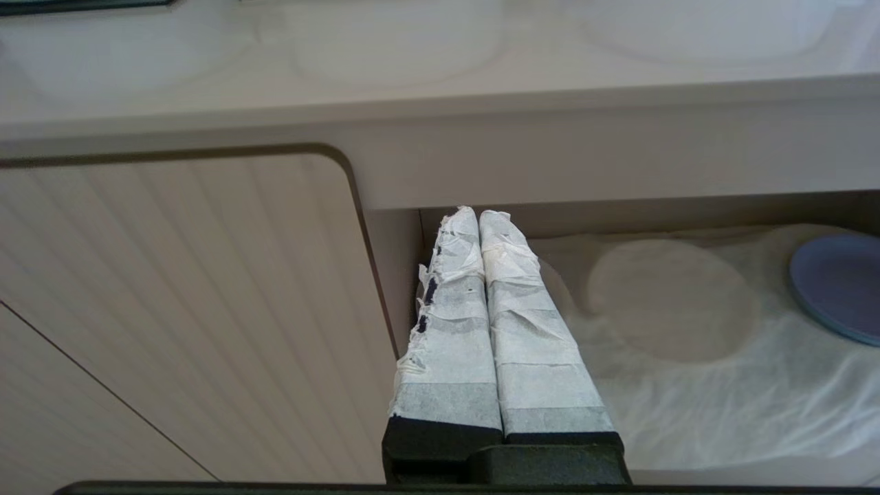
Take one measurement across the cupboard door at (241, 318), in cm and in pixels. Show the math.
True span ≈ 37.8 cm
Opposite edges: (25, 318), (383, 318)
Apparent span = 383 - 25 = 358 px
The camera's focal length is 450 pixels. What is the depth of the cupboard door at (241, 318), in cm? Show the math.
Depth = focal length × true span / apparent span = 450 × 37.8 / 358 = 47.5 cm
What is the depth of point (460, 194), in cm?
35.2
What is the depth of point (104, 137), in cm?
31.8
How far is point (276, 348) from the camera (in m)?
0.484
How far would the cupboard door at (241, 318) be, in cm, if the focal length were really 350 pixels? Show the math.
Depth = focal length × true span / apparent span = 350 × 37.8 / 358 = 37.0 cm
